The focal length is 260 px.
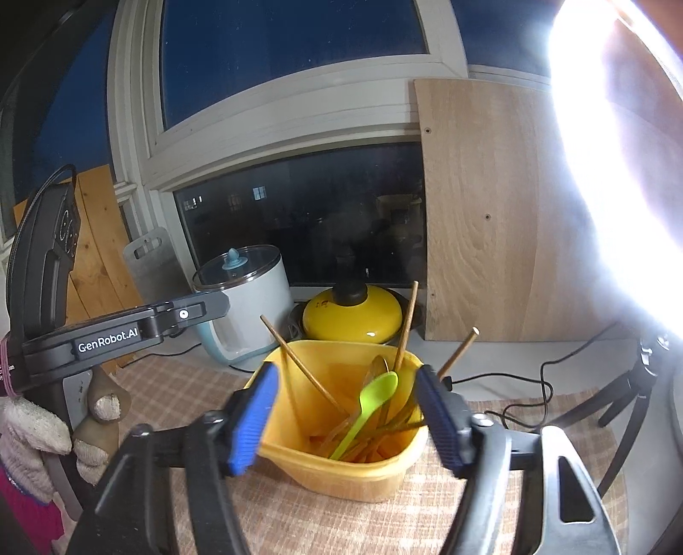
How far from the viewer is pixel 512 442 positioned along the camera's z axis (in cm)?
6.2

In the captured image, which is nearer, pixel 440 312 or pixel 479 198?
pixel 479 198

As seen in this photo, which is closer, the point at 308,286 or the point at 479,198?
the point at 479,198

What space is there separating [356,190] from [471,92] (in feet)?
0.898

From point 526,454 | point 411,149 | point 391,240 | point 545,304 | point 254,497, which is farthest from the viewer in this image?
point 391,240

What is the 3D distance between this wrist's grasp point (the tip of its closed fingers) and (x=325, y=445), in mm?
157

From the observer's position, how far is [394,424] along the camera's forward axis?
193 mm

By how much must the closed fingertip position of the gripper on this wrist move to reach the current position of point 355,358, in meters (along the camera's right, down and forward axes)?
(0.010, 0.019, 0.105)

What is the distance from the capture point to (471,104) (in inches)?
10.12

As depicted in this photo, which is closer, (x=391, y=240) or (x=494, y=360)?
(x=494, y=360)

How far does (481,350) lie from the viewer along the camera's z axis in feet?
1.271

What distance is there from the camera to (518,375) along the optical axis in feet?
1.066

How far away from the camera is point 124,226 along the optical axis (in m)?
0.444

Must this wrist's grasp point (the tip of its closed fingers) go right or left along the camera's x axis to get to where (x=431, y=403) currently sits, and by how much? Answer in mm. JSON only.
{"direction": "right", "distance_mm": 33}

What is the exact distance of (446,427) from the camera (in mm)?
76

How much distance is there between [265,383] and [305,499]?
0.222 m

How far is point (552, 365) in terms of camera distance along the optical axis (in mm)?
321

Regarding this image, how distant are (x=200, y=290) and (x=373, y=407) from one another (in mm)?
326

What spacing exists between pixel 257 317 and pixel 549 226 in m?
0.483

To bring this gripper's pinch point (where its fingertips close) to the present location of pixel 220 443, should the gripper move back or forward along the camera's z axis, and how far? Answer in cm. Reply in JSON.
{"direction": "back", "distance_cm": 6.3}

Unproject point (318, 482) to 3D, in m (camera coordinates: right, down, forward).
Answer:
(-0.023, 0.163, 0.189)

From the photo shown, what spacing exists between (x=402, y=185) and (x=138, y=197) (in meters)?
0.637

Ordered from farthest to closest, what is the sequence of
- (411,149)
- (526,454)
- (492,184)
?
(411,149), (492,184), (526,454)

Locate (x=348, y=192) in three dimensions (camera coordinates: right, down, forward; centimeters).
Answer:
(0.8, -19.6, 46.8)

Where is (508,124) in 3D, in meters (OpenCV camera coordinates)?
(0.228, -0.240, 0.252)

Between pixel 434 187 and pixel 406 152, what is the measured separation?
0.122 m

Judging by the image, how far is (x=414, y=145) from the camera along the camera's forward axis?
1.266ft
